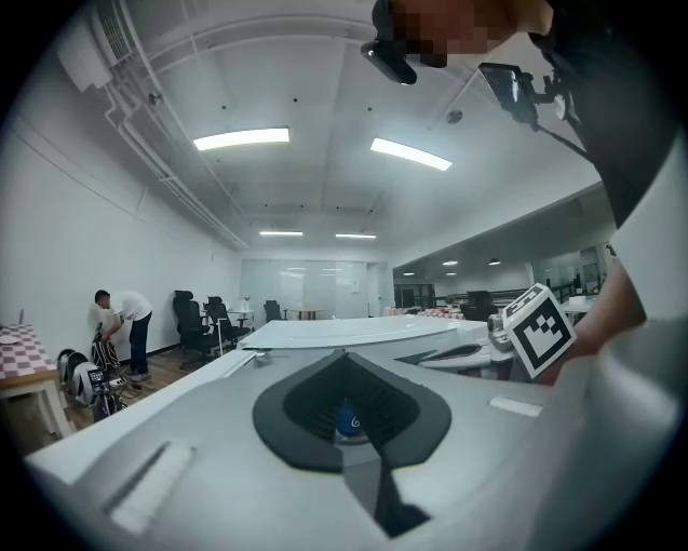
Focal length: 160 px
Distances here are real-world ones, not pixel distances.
how far is it point <456, 198> to point <459, 196> -> Just about 0.11 m.
If I'm looking through this camera, how far away is point <207, 264>? -> It's about 3.70 m away.
Checking: how far is point <234, 299> from point <259, 215>? -> Best guess: 3.09 m.
Judging from the image, how far is point <213, 340> from point <453, 210>? -> 5.61 m or so.
I want the one farther from the camera, point <453, 210> or point <234, 299>. -> My answer is point <234, 299>.
Where along the depth axis is point <459, 196>, counting from the camera? -> That's 3.06 m.
Judging by depth only, is point <259, 215> nearer to the viewer than point <456, 198>? -> No
